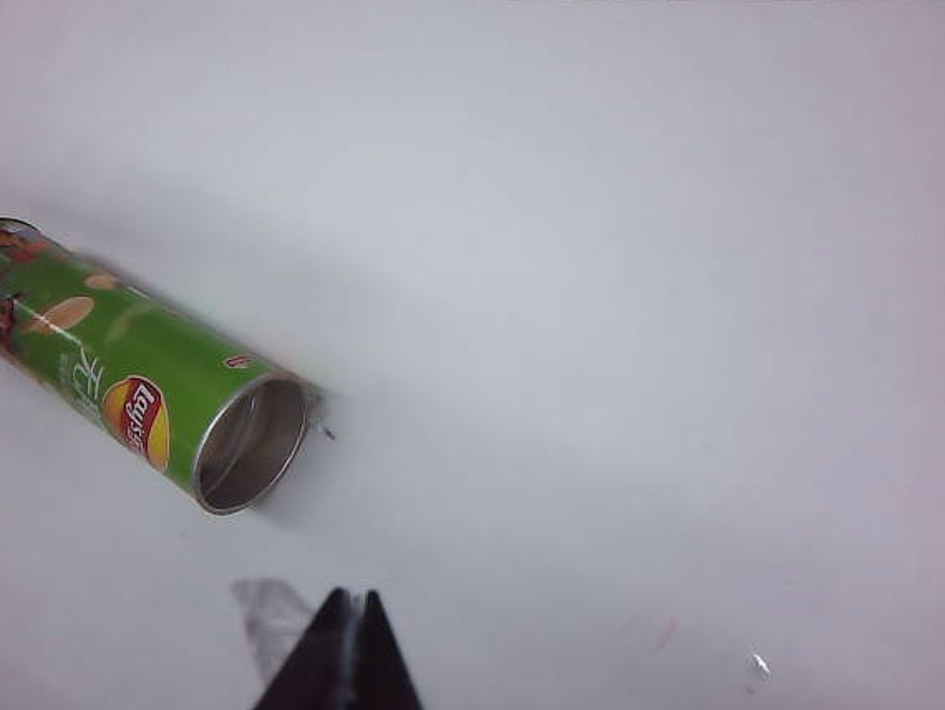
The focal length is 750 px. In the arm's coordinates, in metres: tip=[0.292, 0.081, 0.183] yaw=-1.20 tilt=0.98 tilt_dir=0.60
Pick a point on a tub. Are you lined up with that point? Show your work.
Tub: at (108, 364)
Where the gripper would land, going straight down: (592, 622)
Error right in the image ≈ -0.193 m
Error up in the image ≈ 0.099 m
Image right, in the arm's axes = (cos(yaw), sin(yaw)) = (cos(-1.20), sin(-1.20)) = (0.362, -0.932)
Image up, in the arm's axes = (-sin(yaw), cos(yaw)) = (0.932, 0.362)
Move = error right × image right + error up × image up = -0.193 × (0.362, -0.932) + 0.099 × (0.932, 0.362) = (0.022, 0.216) m
Goal = tip + move = (0.292, 0.081) + (0.022, 0.216) = (0.314, 0.297) m
Distance to move = √(0.022² + 0.216²) = 0.217 m
Lined up (within 0.02 m)? 0.217 ≥ 0.02, so no
